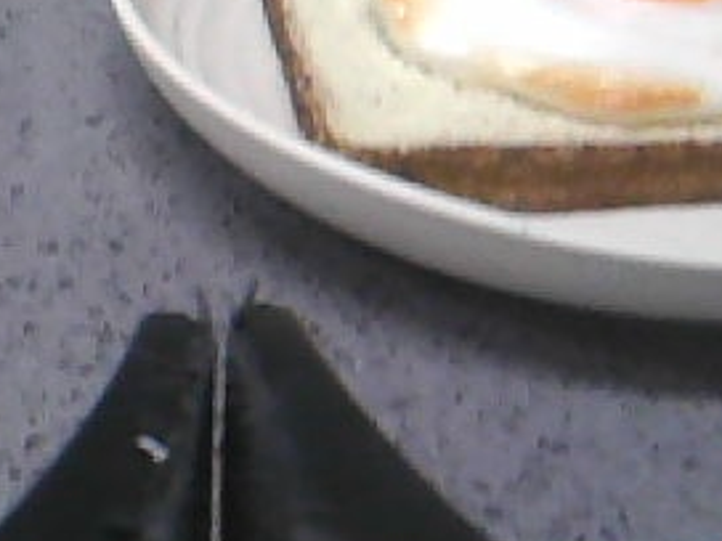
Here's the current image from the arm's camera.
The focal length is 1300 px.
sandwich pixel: (611, 43)
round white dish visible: Yes
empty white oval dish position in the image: No empty white oval dish in this image
